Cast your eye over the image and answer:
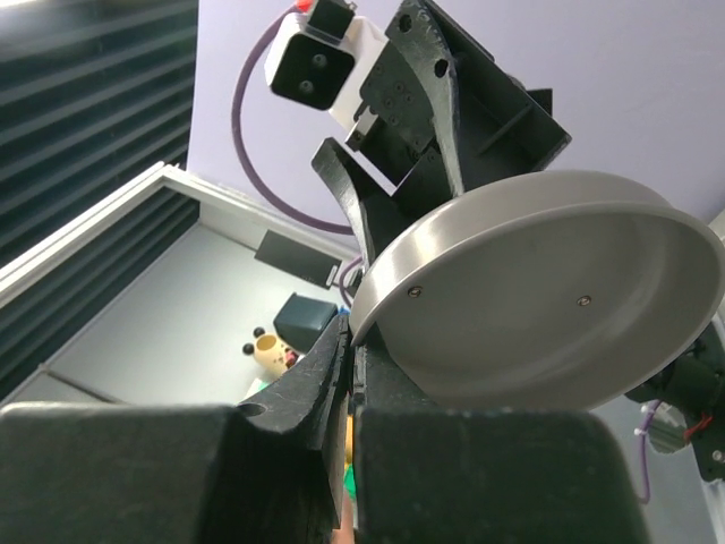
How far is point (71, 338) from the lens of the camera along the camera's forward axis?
283.8 centimetres

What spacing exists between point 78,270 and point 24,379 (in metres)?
0.697

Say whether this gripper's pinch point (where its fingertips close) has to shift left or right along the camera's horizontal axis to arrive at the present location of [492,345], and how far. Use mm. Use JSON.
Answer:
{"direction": "right", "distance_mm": 53}

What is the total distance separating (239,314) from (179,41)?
1811mm

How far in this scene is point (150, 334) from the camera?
298.3cm

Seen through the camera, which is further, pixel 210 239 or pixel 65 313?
pixel 210 239

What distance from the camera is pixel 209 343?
3.038 m

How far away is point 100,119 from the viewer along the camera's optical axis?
2.366 m

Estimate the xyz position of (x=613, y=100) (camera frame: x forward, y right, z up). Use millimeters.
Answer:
(619, 340, 238)

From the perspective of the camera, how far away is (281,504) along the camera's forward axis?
5.1 cm

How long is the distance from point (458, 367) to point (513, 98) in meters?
0.123

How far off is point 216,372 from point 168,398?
0.325 metres

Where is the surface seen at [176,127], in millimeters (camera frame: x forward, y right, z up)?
(2983, -1313, 958)

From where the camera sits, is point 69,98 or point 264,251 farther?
point 69,98

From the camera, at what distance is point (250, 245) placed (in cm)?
363.4

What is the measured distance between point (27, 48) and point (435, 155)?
2.372 meters

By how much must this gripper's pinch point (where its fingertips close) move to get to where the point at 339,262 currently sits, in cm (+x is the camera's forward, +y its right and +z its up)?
(84.1, -6.5, 3.5)

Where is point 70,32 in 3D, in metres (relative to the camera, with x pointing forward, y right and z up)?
(2.016, -1.373, 1.086)

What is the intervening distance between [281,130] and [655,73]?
583 mm

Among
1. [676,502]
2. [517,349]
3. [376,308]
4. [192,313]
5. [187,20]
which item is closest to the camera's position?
[376,308]

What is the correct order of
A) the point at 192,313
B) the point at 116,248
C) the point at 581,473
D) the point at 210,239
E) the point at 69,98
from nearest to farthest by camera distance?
the point at 581,473, the point at 69,98, the point at 116,248, the point at 192,313, the point at 210,239

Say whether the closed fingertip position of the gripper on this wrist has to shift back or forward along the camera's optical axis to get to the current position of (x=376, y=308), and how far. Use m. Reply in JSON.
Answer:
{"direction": "back", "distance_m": 0.037}

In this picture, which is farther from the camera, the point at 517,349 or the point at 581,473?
the point at 517,349

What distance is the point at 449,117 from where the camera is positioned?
0.601 ft

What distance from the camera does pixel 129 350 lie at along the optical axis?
9.447 feet

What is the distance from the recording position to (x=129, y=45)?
235.6cm

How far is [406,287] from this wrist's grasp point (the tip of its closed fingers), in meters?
0.046
